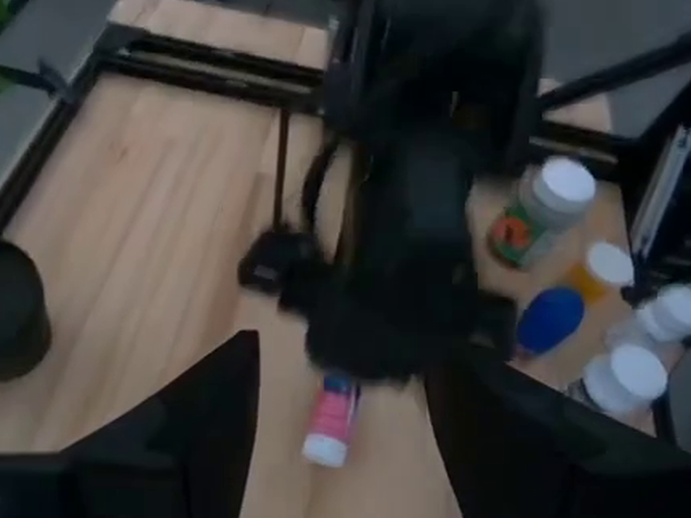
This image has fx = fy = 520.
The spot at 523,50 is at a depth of 22.1 cm.
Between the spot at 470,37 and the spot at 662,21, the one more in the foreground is the spot at 470,37.
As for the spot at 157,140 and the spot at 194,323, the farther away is the spot at 157,140.
